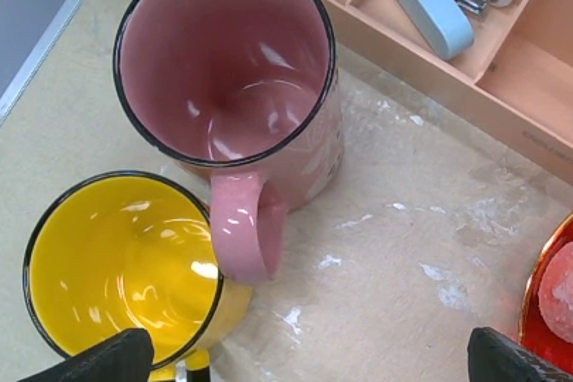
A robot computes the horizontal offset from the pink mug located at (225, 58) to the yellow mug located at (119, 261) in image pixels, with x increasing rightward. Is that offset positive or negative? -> negative
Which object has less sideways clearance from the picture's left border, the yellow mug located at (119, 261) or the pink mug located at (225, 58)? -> the yellow mug
